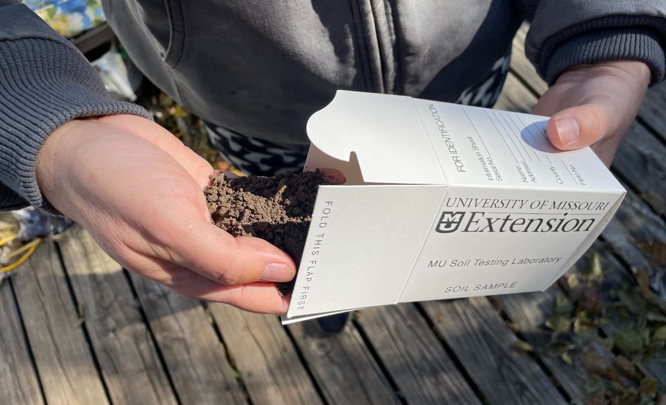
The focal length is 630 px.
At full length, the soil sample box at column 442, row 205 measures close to 170 mm.
